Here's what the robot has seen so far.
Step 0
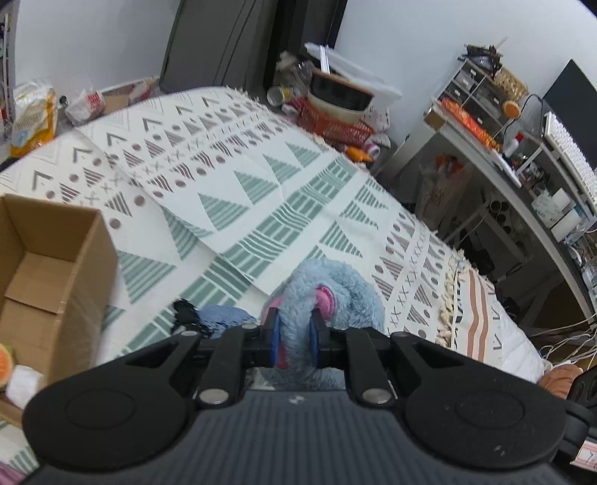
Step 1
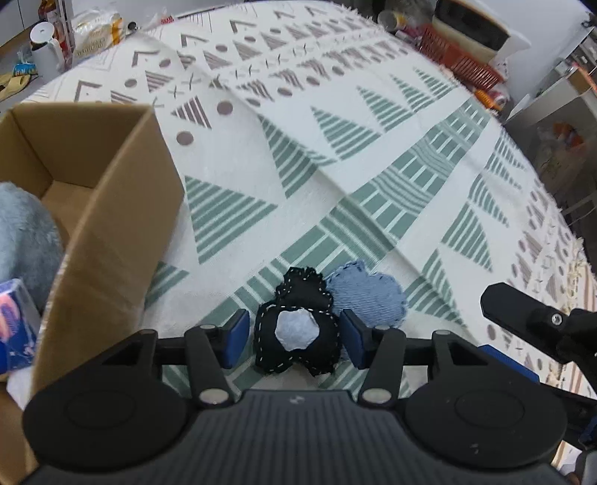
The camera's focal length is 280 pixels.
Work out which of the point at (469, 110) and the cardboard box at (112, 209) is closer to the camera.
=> cardboard box at (112, 209)
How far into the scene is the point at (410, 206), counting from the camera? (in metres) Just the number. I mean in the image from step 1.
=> 0.234
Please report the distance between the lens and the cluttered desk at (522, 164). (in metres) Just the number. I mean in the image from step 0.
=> 0.576
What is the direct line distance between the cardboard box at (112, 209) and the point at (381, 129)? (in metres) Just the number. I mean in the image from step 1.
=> 0.272
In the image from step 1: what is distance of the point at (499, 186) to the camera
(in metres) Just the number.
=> 0.289
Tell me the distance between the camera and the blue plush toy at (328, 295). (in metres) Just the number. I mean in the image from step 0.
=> 0.149
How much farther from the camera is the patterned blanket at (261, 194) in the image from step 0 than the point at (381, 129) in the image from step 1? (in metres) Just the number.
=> 0.165
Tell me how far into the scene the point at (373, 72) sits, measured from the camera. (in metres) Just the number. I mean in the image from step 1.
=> 0.319
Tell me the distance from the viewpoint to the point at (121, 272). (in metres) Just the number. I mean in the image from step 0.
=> 0.279
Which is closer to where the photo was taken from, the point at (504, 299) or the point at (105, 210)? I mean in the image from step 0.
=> point at (105, 210)
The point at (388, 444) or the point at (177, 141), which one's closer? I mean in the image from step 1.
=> point at (388, 444)
